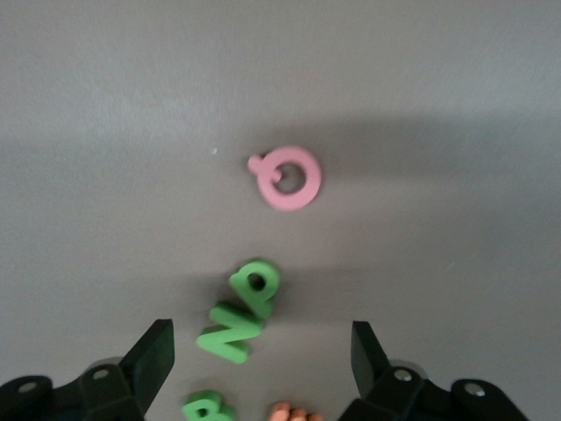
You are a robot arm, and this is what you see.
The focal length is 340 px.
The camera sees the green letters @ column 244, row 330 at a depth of 199 millimetres.
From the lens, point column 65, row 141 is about 181 millimetres away.
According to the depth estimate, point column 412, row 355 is 209 millimetres from the camera.
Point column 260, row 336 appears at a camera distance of 208 millimetres.
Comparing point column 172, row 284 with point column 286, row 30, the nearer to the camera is point column 286, row 30.
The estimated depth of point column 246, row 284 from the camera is 192 millimetres.
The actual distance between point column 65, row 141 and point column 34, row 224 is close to 53 millimetres.
